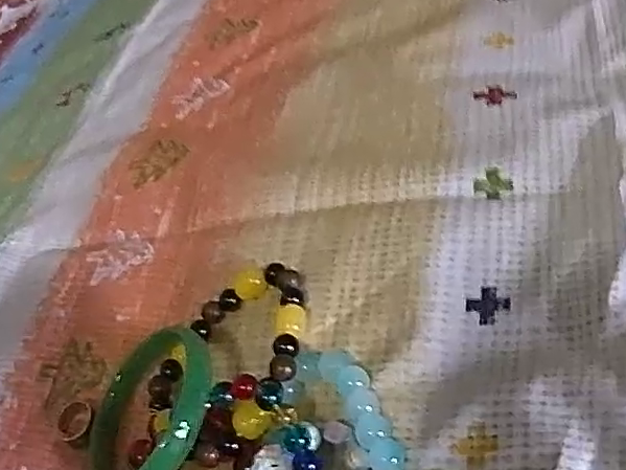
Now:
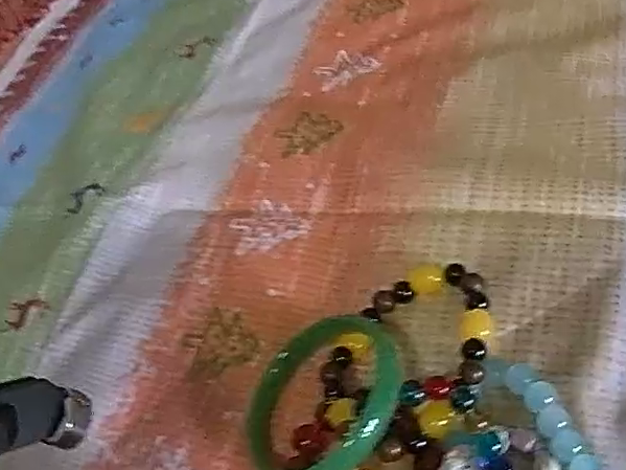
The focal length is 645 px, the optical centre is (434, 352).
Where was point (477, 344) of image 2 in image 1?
[288, 340]
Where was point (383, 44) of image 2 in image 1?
[234, 66]
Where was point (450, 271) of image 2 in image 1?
[269, 272]
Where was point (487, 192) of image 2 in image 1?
[312, 190]
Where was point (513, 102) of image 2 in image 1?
[347, 100]
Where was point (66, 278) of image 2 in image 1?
out of view
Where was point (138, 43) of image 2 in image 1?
[23, 97]
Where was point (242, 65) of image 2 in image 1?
[109, 105]
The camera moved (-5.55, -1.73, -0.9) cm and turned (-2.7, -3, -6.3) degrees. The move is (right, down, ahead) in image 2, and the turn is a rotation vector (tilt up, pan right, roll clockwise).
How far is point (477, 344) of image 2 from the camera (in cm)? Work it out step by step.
Match in image 1: (288, 340)
Lens distortion: small
Without the rotation = (288, 340) rotated by (2.7, 3, 6.3) degrees = (327, 296)
Disparity in x = 327 - 477 = -150 px
Pixels from centre = 327 - 434 = -107 px
Depth = (focal length * move right - pixels from centre * move ahead) / disparity = (645 * (-5.55) - (-107) * (-0.9)) / (-150) = (-3579.75 - 96.3) / (-150) = -3676.05 / (-150) = 24.5 cm
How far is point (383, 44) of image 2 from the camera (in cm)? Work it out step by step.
Match in image 1: (234, 66)
Lens distortion: too large to triangulate
Depth ≈ 37.6 cm
